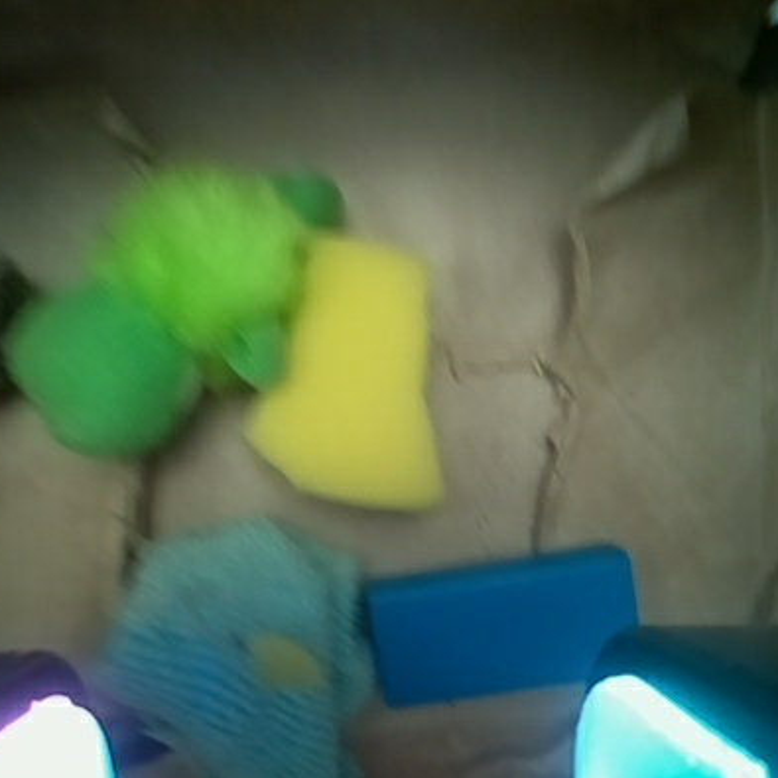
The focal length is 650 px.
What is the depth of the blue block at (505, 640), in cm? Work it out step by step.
Physical size ≈ 3.0 cm
Opposite edges: (494, 565), (513, 691)
Size in the image = √((513 − 494)² + (691 − 565)²) = 127 px
Distance from the camera = focal length × physical size / size in the image = 650 × 3.0 / 127 = 15.4 cm
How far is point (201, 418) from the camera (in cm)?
15.5
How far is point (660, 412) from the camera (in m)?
0.158
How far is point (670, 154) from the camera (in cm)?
13.1
